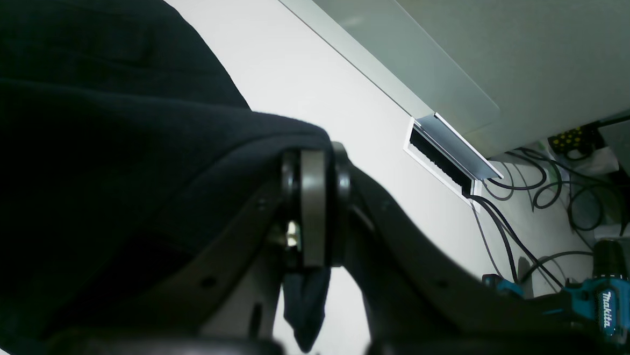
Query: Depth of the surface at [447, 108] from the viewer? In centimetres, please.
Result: 64 centimeters
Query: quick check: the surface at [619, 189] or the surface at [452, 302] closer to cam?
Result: The surface at [452, 302]
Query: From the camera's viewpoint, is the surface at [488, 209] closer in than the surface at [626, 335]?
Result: No
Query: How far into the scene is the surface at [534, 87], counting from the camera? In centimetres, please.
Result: 54 centimeters
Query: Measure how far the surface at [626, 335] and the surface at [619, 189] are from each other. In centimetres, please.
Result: 78 centimeters
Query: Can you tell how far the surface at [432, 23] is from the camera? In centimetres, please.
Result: 51 centimeters
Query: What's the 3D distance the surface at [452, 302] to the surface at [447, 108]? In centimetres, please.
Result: 67 centimeters
